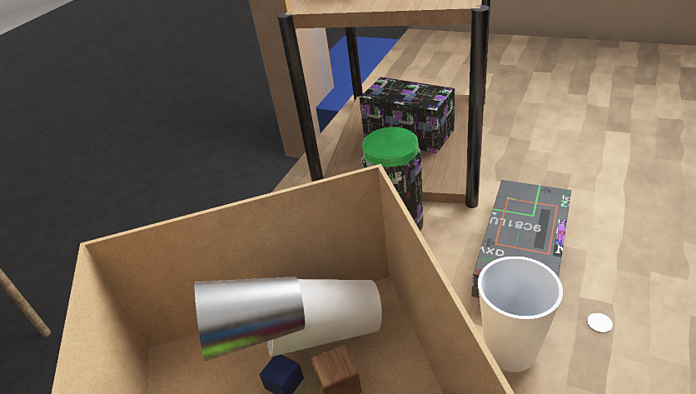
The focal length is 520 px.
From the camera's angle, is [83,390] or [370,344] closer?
[83,390]

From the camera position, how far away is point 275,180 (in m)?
2.41

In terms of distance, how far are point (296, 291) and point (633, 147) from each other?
0.60 m

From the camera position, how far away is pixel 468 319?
37.4 cm

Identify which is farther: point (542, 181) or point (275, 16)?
point (275, 16)

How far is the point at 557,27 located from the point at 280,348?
90.6cm

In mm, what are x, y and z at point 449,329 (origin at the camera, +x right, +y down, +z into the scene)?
(82, 108, 423)

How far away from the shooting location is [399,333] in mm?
569

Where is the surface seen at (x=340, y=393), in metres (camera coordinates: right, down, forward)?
(-0.008, 0.192, 0.505)

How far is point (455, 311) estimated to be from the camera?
1.283 ft

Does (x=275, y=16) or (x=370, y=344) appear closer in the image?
(x=370, y=344)

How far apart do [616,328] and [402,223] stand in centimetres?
26.4

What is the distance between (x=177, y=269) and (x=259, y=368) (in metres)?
0.14

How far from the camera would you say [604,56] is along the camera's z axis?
1.00 meters

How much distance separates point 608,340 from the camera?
536mm

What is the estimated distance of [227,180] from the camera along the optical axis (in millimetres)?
2458

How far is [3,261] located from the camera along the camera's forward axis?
2200 mm
